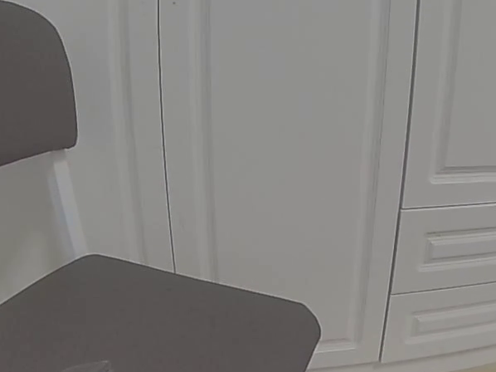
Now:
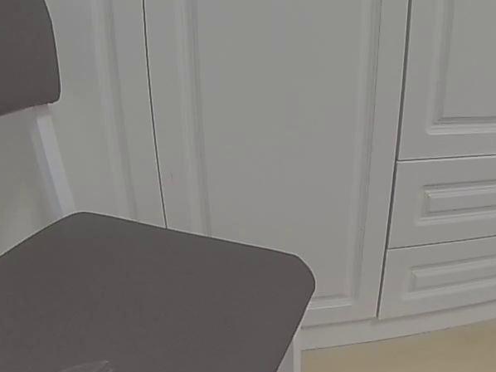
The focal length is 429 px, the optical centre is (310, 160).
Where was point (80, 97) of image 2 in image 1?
[96, 144]
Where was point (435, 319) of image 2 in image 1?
[437, 363]
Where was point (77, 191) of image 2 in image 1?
[89, 234]
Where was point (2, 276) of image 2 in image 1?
[17, 316]
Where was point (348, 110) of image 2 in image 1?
[354, 161]
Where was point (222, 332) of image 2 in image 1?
out of view
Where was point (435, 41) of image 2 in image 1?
[439, 94]
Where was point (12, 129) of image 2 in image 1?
[28, 172]
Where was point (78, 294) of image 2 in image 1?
[92, 337]
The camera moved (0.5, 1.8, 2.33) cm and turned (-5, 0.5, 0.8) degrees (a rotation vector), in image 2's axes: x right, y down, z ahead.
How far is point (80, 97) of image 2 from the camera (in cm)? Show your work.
Match in image 1: (96, 144)
Lens distortion: too large to triangulate
Estimated depth ≈ 60.4 cm
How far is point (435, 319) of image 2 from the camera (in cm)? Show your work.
Match in image 1: (437, 363)
Lens distortion: too large to triangulate
Estimated depth ≈ 92.7 cm
